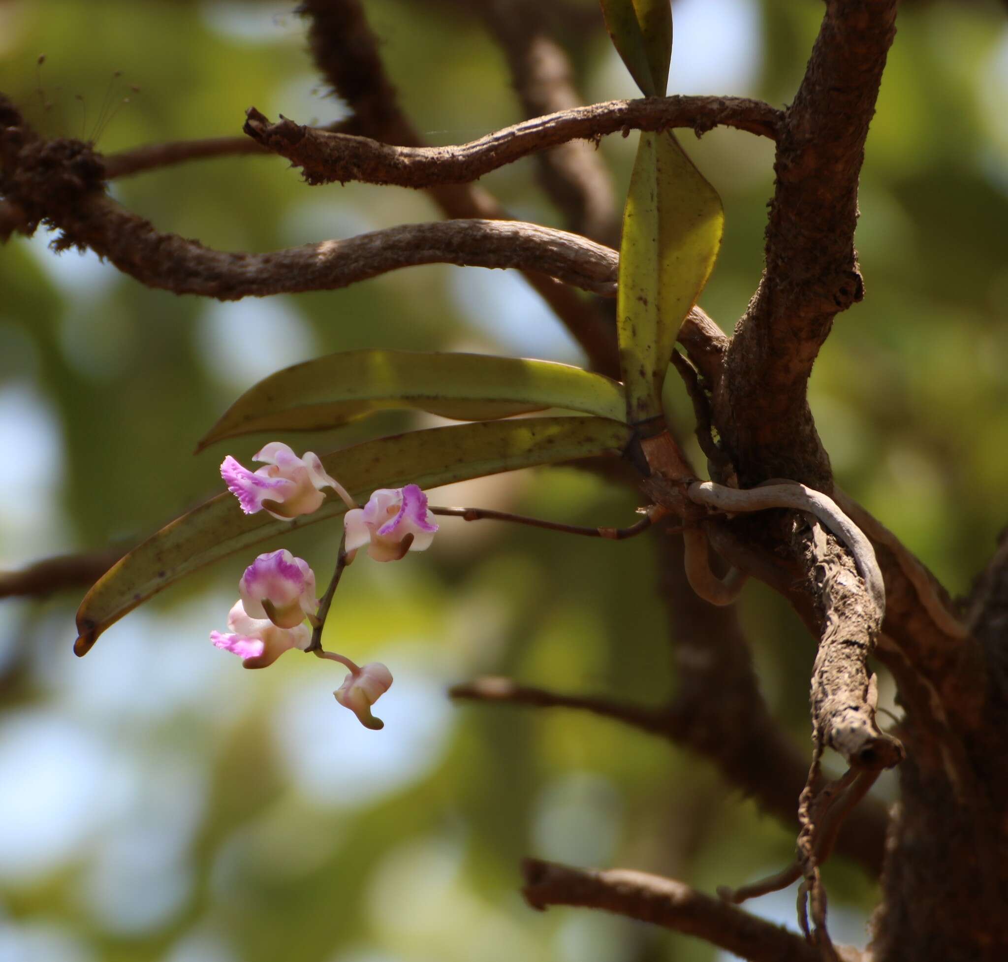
**Question:** Range to the curved white root at (800, 502)? [cm] Digits only.
**Answer:** 22.6

**Question:** Range to the spot at (814, 516)? [cm] Digits only.
**Answer:** 22.3

**Question:** Range to the orchid flower bud at (280, 483)? [cm] Digits only.
**Answer:** 22.5

